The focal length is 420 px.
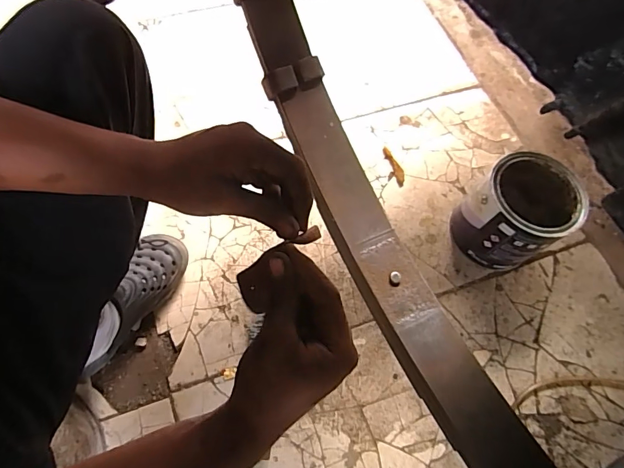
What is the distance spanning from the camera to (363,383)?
26.18 inches

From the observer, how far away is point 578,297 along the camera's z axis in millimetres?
763

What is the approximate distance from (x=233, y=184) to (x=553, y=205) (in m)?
0.63

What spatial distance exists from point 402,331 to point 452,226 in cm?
38.9

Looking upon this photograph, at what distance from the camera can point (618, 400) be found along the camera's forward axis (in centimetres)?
69.0

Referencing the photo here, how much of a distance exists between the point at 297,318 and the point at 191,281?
44.3 centimetres

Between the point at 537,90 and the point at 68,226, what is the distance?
3.245ft

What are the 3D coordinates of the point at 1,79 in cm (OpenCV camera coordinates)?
(-25.8, -12.8, 32.9)

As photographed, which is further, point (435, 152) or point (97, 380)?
point (435, 152)

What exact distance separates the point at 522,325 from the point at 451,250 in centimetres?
16.8

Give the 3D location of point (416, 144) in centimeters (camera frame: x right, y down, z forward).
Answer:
(21.2, -18.3, 86.8)

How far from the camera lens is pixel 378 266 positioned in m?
0.48

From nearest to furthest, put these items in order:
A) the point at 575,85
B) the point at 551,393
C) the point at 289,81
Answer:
the point at 575,85, the point at 289,81, the point at 551,393

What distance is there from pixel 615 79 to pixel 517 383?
63.5cm

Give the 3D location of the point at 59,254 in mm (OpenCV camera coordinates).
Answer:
(-227, 19, 361)

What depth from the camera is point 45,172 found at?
289 millimetres

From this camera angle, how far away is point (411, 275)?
1.592 ft

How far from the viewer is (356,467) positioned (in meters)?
0.61

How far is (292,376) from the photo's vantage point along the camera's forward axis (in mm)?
291

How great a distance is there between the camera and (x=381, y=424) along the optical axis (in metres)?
0.64

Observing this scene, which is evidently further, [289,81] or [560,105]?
[289,81]

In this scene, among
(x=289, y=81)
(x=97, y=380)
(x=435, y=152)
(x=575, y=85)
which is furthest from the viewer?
(x=435, y=152)

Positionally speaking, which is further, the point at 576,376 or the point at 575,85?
the point at 576,376
